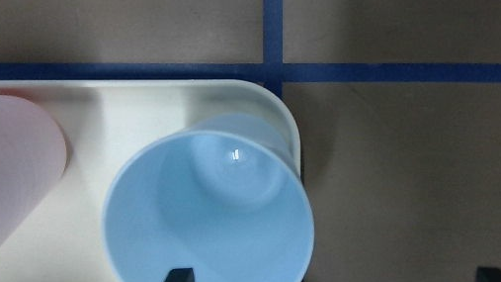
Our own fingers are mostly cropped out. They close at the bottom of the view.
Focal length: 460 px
1. Along the approach axis only, how far from the fingertips to the white IKEA cup located at (26,147)? I need it in meters. Just the number.
0.046
2. Before grasping the white IKEA cup located at (26,147), what lateral and vertical alignment move is needed? I need it in meters.
0.136 to the left / 0.037 up
